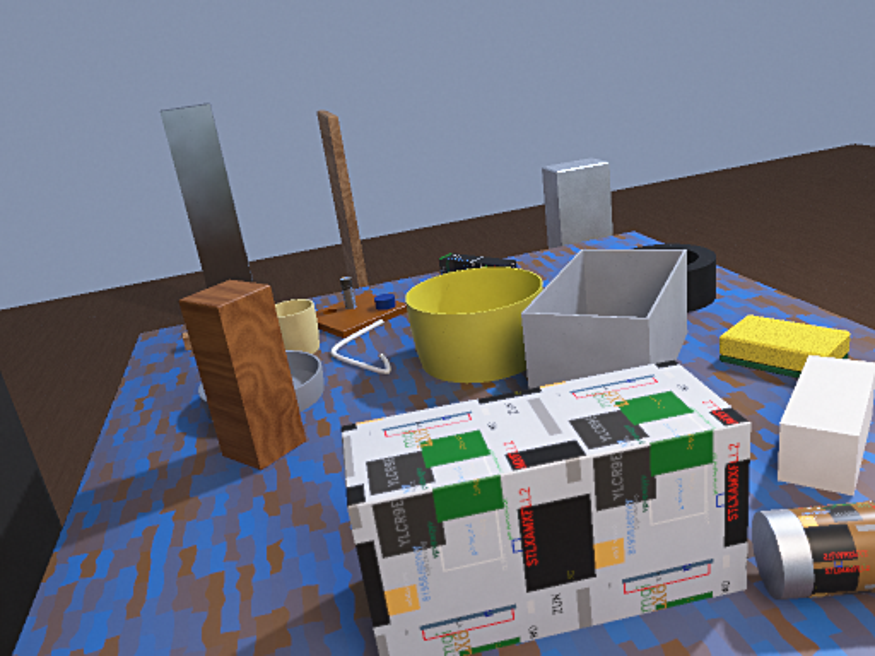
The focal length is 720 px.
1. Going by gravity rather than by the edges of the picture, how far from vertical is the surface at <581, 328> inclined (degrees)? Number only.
0
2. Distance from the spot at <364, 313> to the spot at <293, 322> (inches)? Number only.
4.9
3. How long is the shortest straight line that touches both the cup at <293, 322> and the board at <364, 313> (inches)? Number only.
1.0
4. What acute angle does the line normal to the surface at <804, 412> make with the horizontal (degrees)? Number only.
90
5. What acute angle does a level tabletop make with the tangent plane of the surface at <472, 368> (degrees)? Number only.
82
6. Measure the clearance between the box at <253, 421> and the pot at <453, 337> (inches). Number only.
5.7
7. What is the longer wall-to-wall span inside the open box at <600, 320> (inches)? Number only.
7.0
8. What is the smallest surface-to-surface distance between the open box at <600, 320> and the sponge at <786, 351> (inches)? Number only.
1.5
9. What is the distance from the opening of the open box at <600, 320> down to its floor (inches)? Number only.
3.4
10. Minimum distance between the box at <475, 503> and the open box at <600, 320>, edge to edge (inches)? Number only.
4.6
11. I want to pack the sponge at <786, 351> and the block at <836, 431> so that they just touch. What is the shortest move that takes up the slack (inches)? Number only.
1.7
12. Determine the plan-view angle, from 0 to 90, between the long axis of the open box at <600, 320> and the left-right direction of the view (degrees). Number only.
64
